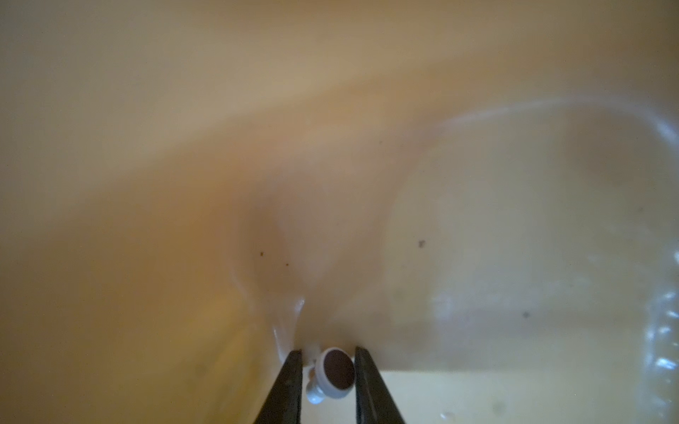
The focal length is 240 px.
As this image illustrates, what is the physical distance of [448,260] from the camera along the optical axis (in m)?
0.082

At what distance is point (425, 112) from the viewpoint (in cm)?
6.9

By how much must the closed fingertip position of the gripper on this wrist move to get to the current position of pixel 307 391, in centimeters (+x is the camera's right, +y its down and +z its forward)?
(-0.6, 1.0, 0.0)

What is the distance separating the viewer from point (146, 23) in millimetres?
72

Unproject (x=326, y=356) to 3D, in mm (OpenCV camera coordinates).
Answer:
(0, 45, 90)

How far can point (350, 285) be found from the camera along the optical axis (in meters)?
0.090

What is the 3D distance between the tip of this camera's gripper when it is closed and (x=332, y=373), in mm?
9

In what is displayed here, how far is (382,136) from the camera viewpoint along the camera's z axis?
2.85 inches

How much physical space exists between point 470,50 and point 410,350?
3.73 inches

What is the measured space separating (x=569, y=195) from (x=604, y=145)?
0.014m

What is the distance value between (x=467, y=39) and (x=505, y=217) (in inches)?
1.91

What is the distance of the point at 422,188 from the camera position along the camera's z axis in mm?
76

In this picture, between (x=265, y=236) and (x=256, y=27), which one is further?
(x=265, y=236)

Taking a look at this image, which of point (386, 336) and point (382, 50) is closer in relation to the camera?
point (382, 50)

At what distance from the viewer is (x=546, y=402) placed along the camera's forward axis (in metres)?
0.091

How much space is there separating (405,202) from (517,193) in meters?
0.032

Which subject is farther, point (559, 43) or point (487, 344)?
point (487, 344)

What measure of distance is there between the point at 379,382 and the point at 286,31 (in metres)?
0.101

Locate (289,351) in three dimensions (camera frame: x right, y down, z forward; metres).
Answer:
(-0.016, 0.049, 0.103)

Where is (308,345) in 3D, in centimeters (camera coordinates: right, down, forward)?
(-0.8, 4.6, 10.1)

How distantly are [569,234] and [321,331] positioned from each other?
8.9 centimetres

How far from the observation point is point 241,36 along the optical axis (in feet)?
0.228

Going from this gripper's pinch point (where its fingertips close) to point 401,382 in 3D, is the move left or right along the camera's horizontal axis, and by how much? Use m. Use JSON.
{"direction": "right", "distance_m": 0.032}

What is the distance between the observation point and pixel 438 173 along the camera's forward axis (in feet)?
0.241
